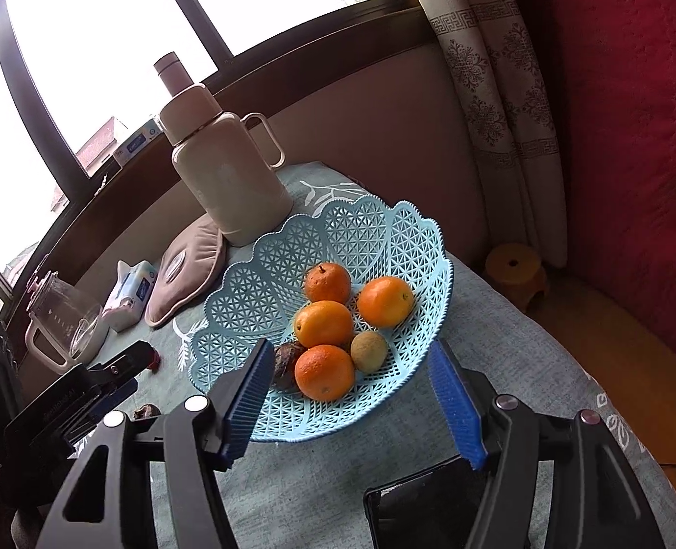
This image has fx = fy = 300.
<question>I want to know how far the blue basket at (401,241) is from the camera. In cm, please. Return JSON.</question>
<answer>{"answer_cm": 24.2}</answer>
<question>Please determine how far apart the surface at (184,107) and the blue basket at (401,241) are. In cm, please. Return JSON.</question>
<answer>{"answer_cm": 33.5}</answer>
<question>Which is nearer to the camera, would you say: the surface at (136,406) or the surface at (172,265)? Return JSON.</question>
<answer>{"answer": "surface at (136,406)"}</answer>
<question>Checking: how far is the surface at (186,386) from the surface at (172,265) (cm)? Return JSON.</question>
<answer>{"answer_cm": 22.2}</answer>
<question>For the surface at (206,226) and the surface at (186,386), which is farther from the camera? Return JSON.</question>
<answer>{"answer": "surface at (206,226)"}</answer>
